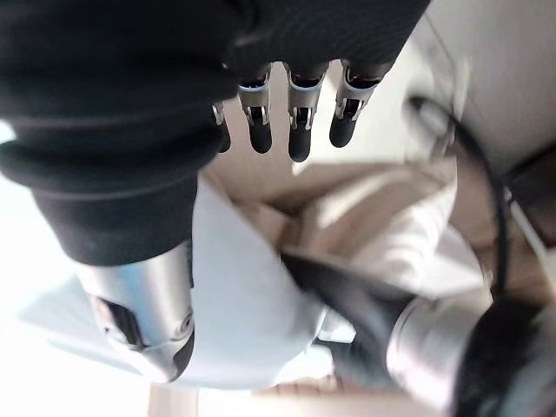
camera depth of the surface at [529, 335]	16.8 cm
the surface at [539, 359] vs the surface at [201, 142] nearer camera	The surface at [201, 142]
the surface at [427, 382] depth from viewpoint	20.8 cm
the surface at [166, 210] depth estimate	7.6 cm
measured distance the surface at [166, 210] to the surface at [298, 98]	10.9 cm
the surface at [151, 188] camera distance	6.6 cm
est. distance the surface at [539, 359] to the surface at [201, 142]	22.8 cm
the surface at [298, 98] range from camera	15.1 cm
